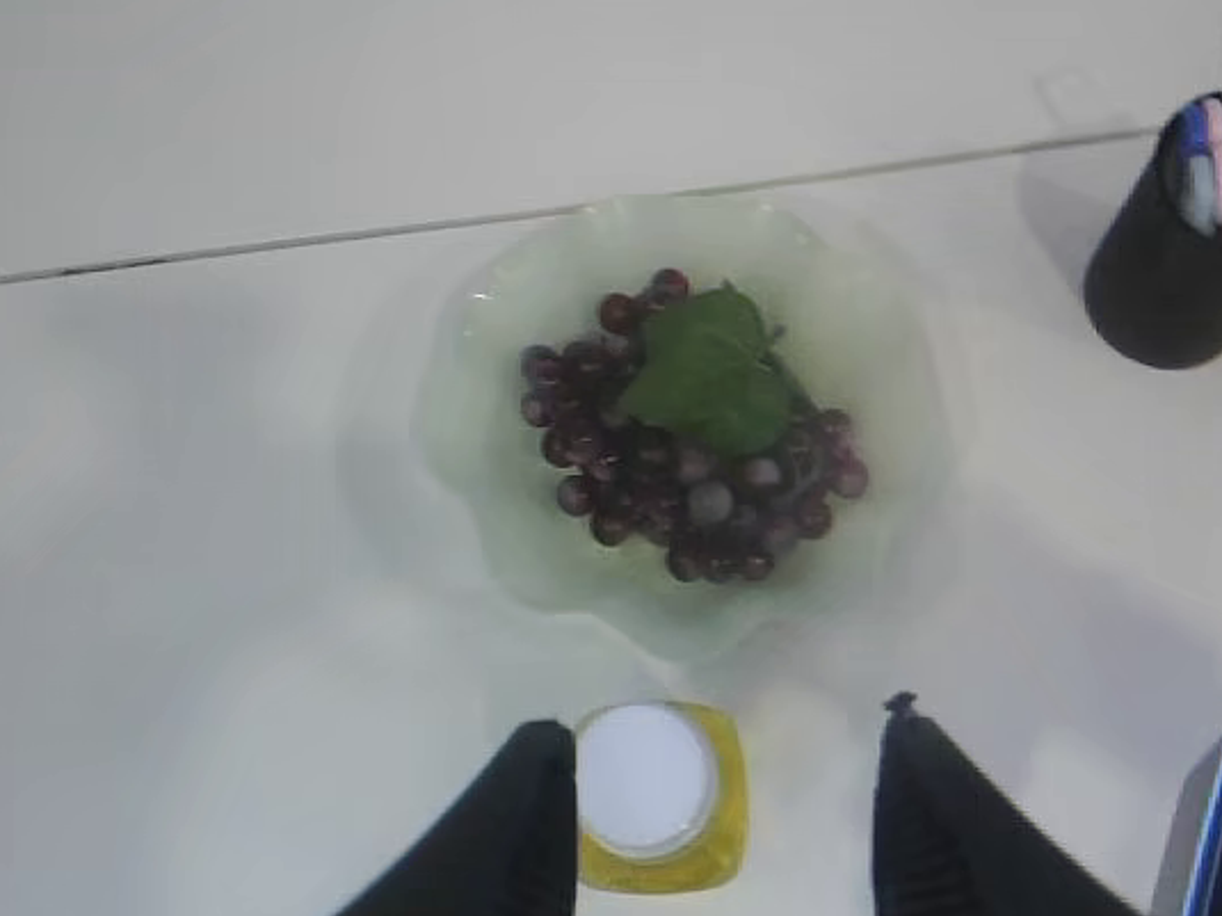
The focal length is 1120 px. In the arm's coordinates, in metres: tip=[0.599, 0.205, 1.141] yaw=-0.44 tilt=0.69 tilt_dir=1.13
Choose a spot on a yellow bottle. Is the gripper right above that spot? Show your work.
Yellow bottle: at (663, 770)
Where the gripper would land: (707, 854)
Gap right in the image ≈ -0.013 m
Gap up in the image ≈ 0.020 m
Image right, in the arm's axes = (cos(yaw), sin(yaw)) = (cos(-0.44), sin(-0.44)) = (0.905, -0.426)
Image up, in the arm's axes = (-sin(yaw), cos(yaw)) = (0.426, 0.905)
Move = gap right × image right + gap up × image up = -0.013 × (0.905, -0.426) + 0.020 × (0.426, 0.905) = (-0.003, 0.024) m
Goal = tip + move = (0.599, 0.205) + (-0.003, 0.024) = (0.596, 0.229) m
Length of the move = √((-0.003)² + 0.024²) = 0.024 m
Lined up (within 0.02 m)? 0.024 ≥ 0.02, so no
